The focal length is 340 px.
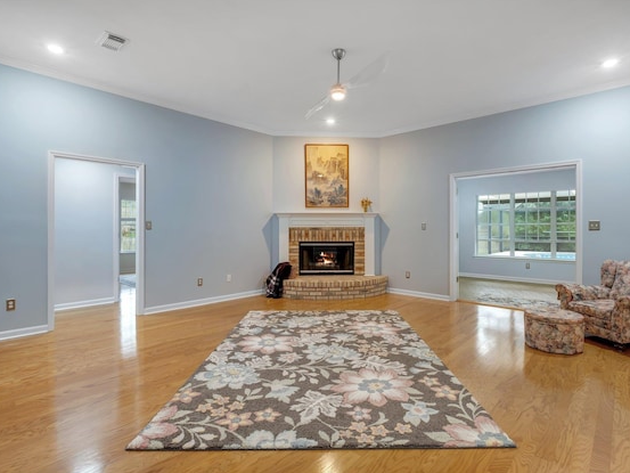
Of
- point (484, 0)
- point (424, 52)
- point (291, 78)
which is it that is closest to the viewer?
point (484, 0)

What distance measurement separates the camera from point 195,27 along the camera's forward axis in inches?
124

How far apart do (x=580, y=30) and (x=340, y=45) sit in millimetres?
2232

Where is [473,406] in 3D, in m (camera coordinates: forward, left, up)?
(2.25, -1.08, -1.15)

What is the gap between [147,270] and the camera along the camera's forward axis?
4.97 m

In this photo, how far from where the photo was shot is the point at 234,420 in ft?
7.07

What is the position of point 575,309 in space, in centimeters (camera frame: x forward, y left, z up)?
(362, -291, -81)

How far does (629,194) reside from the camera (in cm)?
401

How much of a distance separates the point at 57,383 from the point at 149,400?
94cm

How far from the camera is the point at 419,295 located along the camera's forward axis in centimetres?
599

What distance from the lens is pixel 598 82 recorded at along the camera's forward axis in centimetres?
408

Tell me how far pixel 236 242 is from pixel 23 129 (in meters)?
3.07

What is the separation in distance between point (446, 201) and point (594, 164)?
2.04 meters

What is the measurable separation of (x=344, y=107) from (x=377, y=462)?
461 cm

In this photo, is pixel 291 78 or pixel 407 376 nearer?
pixel 407 376

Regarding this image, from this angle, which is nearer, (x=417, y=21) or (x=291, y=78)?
(x=417, y=21)

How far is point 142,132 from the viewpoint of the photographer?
16.1ft

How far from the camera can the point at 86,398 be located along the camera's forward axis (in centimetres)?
253

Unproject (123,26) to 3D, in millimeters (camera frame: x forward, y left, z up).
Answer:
(3175, 1744, 1921)

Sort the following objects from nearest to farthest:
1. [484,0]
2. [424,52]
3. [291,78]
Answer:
[484,0] < [424,52] < [291,78]

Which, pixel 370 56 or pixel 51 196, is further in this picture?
pixel 51 196

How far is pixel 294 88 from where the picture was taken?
4460 millimetres

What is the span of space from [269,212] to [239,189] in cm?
75
